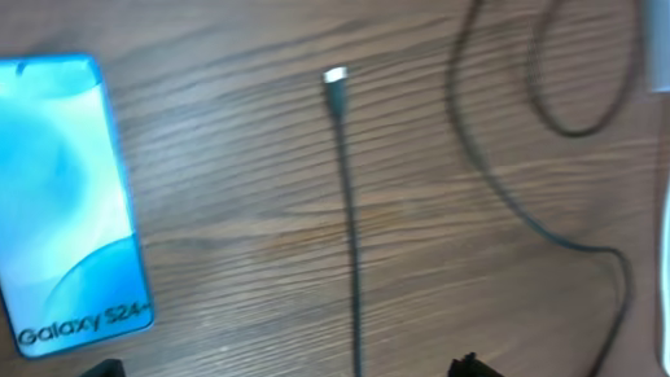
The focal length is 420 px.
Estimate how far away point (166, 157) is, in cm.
25.2
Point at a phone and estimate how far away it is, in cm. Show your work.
Position in the image: (26, 104)
Opposite edges: (14, 59), (90, 342)
Span in the image = sqrt((90 - 14)**2 + (342 - 59)**2) = 293 px
Real span ~ 15.5 cm
Distance from the camera = focal length * real span / span in the image = 420 * 15.5 / 293 = 22.2 cm
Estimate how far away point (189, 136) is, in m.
0.255
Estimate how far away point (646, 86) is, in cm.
40.9
